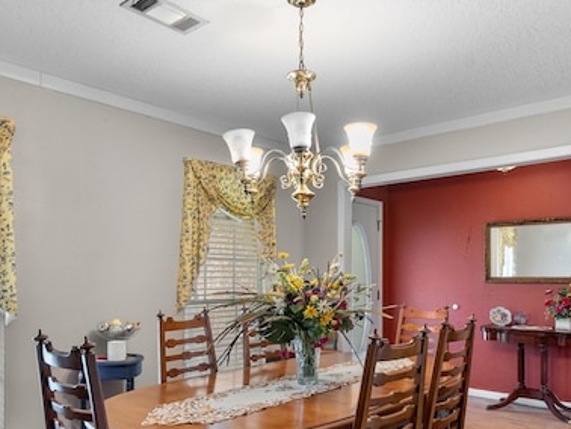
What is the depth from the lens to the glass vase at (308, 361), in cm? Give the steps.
Opposite edges: (304, 338), (304, 384)
Physical size across the line of sight: about 22.4 cm
Size in the image = 384 - 338 = 46 px
Focal length: about 530 px
Distance = focal length * physical size / size in the image = 530 * 22.4 / 46 = 258.1 cm
